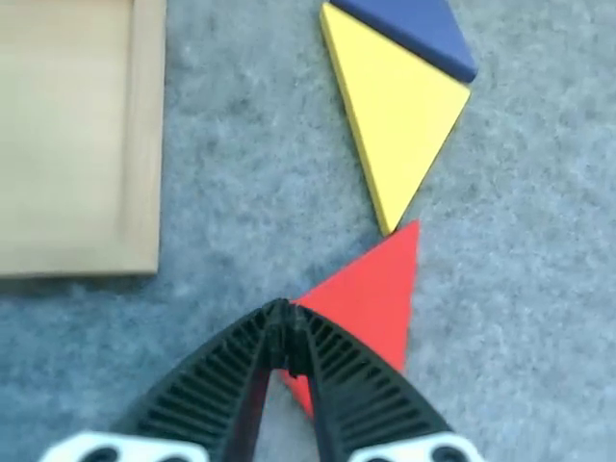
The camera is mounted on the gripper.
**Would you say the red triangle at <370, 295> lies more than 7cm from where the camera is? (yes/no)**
yes

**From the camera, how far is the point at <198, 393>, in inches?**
3.4in

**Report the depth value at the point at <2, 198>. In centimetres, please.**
13.5cm

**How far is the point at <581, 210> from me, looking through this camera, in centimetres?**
17.1cm

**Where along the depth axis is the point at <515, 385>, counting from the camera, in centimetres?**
14.9cm

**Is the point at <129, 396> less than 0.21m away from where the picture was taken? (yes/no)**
yes

